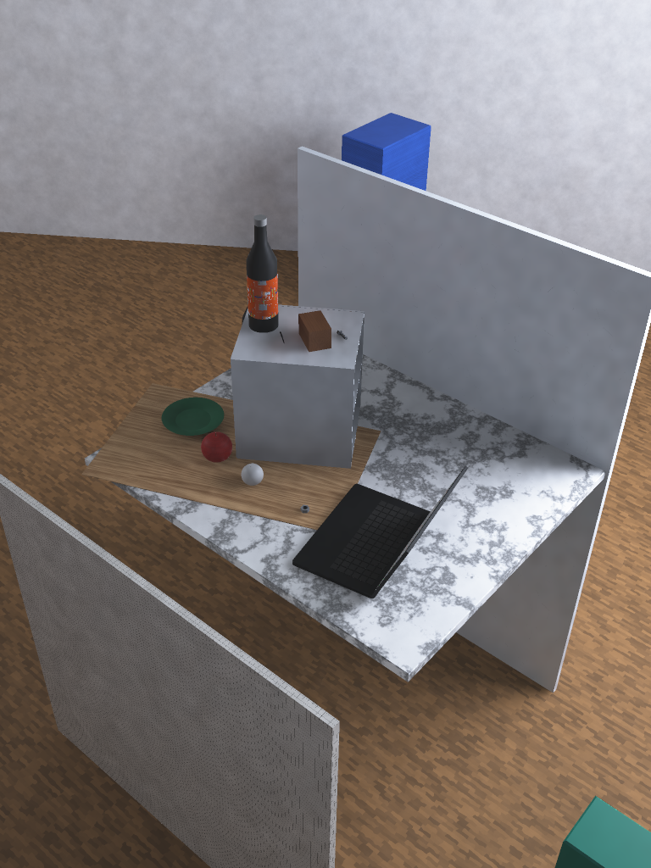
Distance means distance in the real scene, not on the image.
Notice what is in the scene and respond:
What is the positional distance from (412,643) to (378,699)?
3.560 ft

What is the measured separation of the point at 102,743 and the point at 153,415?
0.952 meters

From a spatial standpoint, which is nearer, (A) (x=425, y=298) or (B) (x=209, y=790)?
(B) (x=209, y=790)

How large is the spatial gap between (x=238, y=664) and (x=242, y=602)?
4.882 feet

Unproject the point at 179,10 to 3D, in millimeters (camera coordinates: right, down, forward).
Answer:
(-692, -2005, 4700)

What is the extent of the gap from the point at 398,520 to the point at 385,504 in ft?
0.212

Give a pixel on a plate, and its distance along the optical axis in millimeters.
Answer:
(192,416), 2753 millimeters

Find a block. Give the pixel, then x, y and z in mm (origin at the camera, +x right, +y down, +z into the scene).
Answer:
(314, 331), at (-26, -251, 2420)

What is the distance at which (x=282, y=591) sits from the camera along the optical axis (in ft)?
7.452

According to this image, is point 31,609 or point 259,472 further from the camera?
point 31,609

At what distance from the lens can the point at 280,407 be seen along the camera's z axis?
2497 millimetres

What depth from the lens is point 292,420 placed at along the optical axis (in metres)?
2.518

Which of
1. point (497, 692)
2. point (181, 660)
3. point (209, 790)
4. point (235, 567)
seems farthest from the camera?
point (235, 567)

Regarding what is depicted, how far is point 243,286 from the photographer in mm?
5134

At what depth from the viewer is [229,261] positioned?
5.337 metres

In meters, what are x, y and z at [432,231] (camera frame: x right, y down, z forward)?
(0.281, -0.529, 2.599)

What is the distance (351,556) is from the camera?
233.4cm

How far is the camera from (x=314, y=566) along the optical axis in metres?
2.308

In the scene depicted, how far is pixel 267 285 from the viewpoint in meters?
2.431
